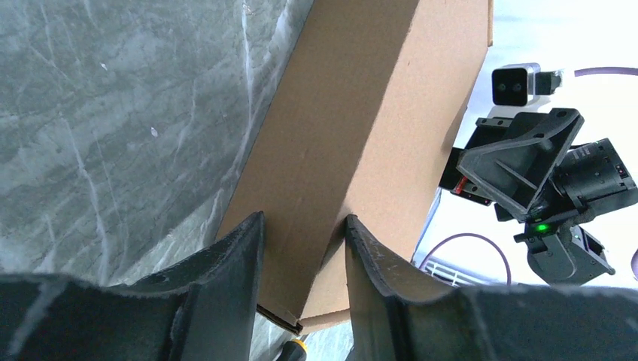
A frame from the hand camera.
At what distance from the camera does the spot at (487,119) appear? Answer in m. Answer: 0.360 m
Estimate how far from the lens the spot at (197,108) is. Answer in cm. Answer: 13.4 cm
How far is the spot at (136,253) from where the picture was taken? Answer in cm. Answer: 12.9 cm
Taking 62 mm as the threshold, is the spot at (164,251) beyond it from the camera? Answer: yes
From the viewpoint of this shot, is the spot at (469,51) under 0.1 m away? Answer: no
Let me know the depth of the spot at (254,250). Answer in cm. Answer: 12.1 cm
